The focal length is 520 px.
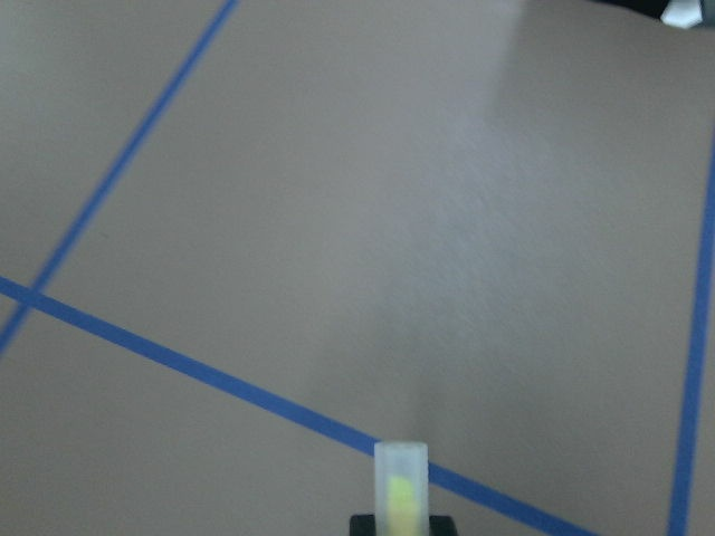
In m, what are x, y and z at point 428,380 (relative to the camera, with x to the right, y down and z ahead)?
(0.044, 0.071, 0.322)

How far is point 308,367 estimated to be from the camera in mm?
327

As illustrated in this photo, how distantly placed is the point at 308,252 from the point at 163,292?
102 millimetres

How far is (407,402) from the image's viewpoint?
1.039 feet

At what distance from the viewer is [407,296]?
34.7cm

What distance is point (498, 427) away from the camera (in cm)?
31.0

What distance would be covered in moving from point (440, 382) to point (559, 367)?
76 mm

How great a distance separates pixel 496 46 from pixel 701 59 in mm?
174

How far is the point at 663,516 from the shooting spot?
28.8cm

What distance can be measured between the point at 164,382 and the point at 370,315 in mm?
137

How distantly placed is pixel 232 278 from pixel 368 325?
0.099 m

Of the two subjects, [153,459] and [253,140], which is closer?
[153,459]

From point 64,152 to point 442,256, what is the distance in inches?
11.92

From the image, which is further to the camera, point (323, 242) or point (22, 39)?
point (22, 39)

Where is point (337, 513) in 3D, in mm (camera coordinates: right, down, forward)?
(-11, 140, 291)

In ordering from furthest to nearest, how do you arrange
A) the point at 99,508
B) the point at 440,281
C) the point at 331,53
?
the point at 331,53 → the point at 440,281 → the point at 99,508

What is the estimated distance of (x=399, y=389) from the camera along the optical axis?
32.0cm

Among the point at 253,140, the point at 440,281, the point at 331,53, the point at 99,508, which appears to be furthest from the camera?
the point at 331,53

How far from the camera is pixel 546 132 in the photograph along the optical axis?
40.5cm

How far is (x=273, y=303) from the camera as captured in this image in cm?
34.6

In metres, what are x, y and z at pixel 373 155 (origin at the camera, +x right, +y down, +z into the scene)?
(0.012, -0.085, 0.397)

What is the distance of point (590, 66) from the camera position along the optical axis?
43.4 centimetres

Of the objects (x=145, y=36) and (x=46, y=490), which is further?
(x=145, y=36)
